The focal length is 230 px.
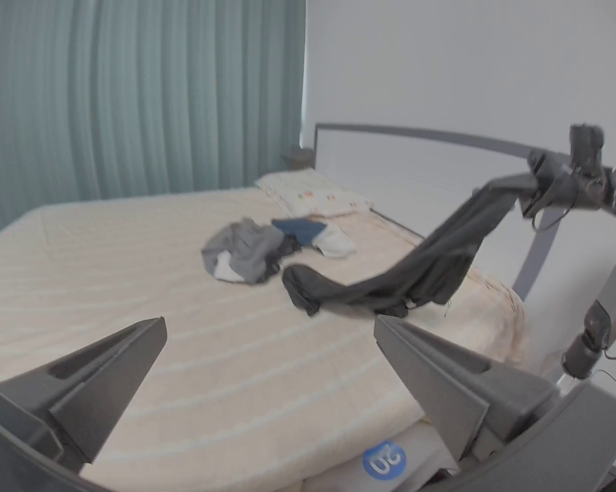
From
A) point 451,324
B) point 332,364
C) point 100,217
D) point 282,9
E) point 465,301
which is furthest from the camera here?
point 282,9

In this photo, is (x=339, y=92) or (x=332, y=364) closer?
(x=332, y=364)

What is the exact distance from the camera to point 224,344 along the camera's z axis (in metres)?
0.44

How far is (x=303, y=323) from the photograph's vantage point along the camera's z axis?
1.740 feet

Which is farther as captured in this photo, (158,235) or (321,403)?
(158,235)

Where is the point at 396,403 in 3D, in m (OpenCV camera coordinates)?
(0.168, 0.289, 0.375)

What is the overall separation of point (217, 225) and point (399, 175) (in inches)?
33.14

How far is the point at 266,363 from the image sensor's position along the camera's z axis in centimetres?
42.3

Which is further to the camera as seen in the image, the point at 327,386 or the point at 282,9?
the point at 282,9

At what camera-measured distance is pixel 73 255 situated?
0.57 metres

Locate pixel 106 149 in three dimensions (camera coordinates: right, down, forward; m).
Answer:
(-1.442, -0.659, 1.138)

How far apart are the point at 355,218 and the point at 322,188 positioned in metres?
0.23

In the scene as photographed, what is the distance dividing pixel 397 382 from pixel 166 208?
122.5cm

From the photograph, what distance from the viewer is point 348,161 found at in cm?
127.6

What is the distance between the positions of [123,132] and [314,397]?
185.4cm

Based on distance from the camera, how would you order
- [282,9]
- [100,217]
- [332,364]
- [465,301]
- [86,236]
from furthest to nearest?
[282,9], [100,217], [86,236], [465,301], [332,364]

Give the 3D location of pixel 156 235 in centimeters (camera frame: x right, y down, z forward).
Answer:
(-60.6, -2.9, 79.3)

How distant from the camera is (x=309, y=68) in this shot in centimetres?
146.0

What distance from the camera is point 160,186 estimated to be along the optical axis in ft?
4.78

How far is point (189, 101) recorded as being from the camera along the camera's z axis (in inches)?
50.10

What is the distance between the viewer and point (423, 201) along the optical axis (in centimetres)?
89.2

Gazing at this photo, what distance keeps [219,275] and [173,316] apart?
174 mm

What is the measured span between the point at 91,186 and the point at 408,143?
2060 millimetres
